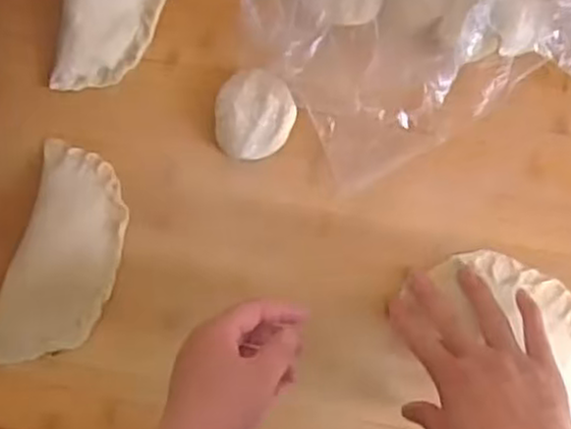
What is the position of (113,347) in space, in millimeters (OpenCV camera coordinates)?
(-130, 100, 568)

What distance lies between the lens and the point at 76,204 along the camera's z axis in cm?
56.6

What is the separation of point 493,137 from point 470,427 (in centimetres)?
22.3

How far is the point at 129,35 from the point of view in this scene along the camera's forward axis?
581 millimetres

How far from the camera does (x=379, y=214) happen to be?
0.57 m

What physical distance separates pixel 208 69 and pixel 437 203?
206mm

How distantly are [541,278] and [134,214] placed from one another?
12.27 inches

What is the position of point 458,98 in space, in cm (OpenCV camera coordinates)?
(13.1, -8.8, 56.5)

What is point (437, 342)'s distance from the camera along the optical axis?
53.0 cm

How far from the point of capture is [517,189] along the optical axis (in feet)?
1.90

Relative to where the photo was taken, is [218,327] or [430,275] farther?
[430,275]

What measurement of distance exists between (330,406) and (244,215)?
156 millimetres

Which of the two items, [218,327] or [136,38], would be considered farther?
[136,38]

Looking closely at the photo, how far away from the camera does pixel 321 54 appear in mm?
562

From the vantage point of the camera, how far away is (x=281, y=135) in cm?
56.7

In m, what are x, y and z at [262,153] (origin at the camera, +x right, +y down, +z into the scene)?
(-0.017, -0.046, 0.565)

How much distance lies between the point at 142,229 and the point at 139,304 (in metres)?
0.06

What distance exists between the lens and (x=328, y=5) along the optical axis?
22.17 inches

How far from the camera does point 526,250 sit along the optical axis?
576 mm

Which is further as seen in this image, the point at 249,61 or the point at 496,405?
the point at 249,61

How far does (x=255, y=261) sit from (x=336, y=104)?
133 millimetres
